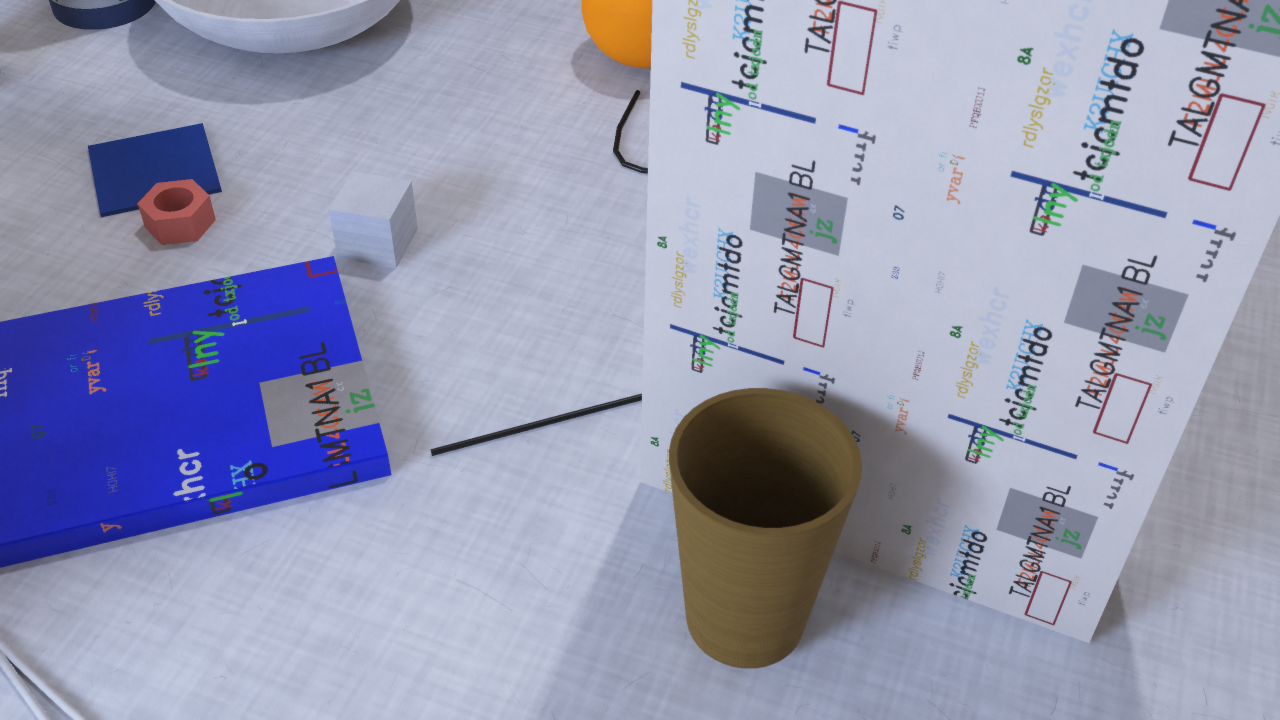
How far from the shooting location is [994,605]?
22.66 inches

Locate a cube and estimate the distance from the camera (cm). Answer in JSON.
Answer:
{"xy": [373, 219], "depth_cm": 70.1}

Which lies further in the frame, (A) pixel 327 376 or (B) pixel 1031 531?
(A) pixel 327 376

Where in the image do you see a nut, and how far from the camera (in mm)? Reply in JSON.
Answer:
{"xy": [176, 211], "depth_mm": 725}

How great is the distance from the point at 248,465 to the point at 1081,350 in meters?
0.354

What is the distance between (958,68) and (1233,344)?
0.349 m

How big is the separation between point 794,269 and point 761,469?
0.298 ft

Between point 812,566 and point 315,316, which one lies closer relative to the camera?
point 812,566

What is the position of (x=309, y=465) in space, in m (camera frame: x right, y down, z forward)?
(-0.146, 0.046, 0.609)

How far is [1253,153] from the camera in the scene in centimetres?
39.7

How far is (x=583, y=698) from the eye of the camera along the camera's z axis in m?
0.545

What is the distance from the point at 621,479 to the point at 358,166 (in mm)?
273

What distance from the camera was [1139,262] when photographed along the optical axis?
0.437 metres

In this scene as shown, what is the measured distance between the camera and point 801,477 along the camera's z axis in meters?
0.542

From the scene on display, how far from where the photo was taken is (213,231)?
0.740 meters

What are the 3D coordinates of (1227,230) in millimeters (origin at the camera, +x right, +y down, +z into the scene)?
(177, -39, 416)

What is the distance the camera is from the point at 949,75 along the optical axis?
421mm

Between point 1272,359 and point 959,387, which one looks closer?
point 959,387

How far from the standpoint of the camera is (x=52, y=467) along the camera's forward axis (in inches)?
23.83
